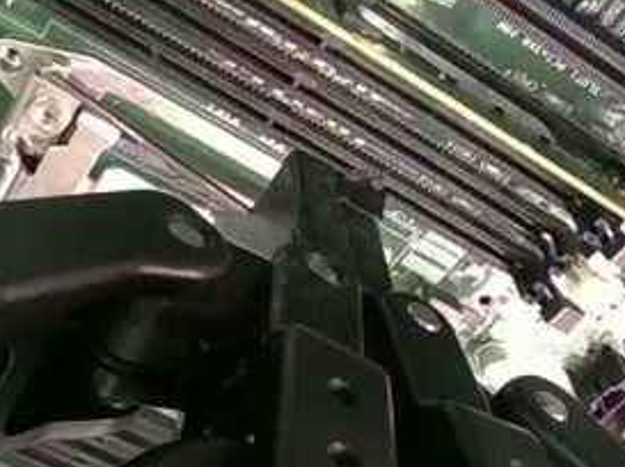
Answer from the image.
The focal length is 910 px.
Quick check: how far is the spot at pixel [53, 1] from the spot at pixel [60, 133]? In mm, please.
30mm
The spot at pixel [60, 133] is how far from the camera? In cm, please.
19.6cm
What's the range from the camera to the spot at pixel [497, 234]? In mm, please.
215mm
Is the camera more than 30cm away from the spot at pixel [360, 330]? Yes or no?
no
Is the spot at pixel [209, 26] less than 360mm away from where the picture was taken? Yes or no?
yes
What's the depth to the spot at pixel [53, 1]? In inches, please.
7.1in
